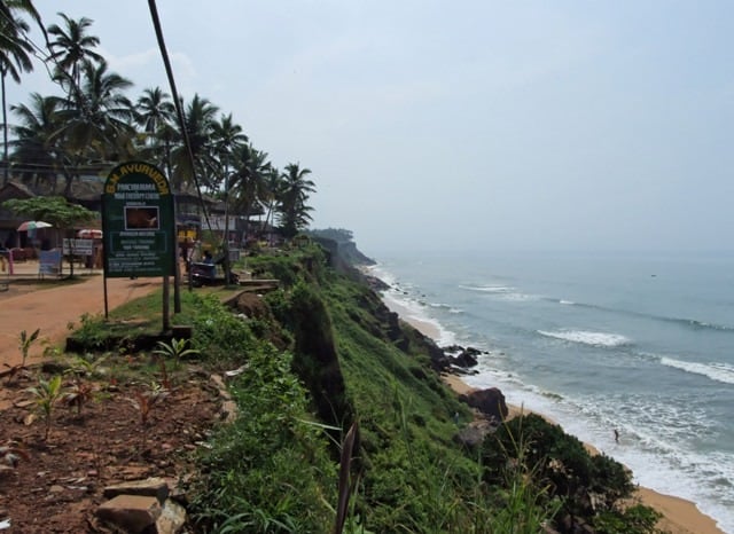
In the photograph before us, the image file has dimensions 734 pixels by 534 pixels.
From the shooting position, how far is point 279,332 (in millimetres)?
11805

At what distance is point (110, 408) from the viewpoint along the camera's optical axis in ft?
16.9

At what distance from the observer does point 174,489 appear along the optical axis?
11.8 feet

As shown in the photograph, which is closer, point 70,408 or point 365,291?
point 70,408

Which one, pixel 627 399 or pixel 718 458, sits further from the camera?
pixel 627 399

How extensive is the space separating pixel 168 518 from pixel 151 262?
5.49 meters

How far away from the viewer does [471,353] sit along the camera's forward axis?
36.8 meters

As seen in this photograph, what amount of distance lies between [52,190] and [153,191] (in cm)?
3312

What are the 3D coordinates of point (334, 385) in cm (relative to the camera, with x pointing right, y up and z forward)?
(-69, -251, 1115)

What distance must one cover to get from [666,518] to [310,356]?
38.5 feet

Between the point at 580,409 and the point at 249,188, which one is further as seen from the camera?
the point at 249,188

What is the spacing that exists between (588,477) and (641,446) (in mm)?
11008

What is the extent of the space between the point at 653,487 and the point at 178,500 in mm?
18800

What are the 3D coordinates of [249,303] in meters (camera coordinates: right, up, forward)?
(-2.82, -0.87, 12.61)

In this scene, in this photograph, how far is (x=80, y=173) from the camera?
39.0 metres

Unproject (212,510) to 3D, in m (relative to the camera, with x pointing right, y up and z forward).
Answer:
(-1.00, -1.58, 3.41)

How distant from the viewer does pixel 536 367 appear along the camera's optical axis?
34.0 metres

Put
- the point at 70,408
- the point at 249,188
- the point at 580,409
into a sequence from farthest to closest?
the point at 249,188
the point at 580,409
the point at 70,408

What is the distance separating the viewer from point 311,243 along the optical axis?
5969 centimetres

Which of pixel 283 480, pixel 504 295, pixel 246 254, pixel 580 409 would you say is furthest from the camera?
pixel 504 295

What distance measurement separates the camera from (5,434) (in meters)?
4.44

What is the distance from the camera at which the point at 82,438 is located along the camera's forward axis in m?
4.44

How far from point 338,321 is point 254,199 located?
18.6 metres
